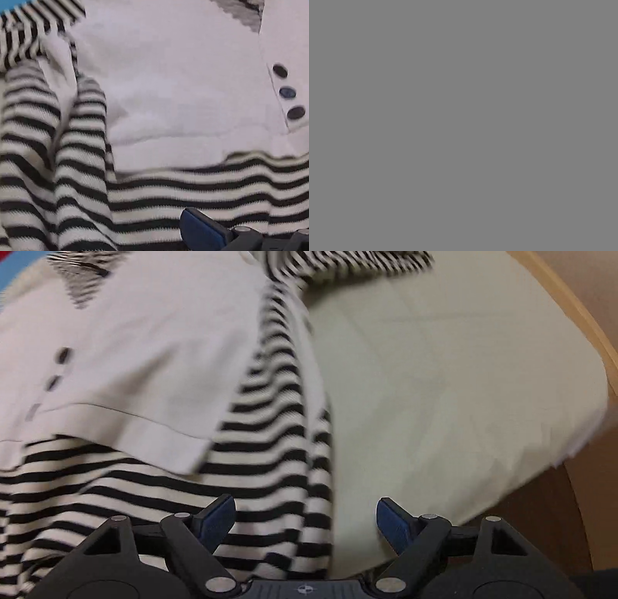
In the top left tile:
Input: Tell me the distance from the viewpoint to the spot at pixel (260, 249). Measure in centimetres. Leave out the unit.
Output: 9.0
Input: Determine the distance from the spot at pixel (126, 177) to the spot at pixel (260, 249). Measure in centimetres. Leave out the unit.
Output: 13.6
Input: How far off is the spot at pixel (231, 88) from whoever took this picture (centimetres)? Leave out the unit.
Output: 28.2
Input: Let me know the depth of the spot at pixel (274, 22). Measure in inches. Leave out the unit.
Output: 15.2
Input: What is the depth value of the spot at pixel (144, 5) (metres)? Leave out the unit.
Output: 0.392
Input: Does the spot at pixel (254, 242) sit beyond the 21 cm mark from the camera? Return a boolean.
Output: False
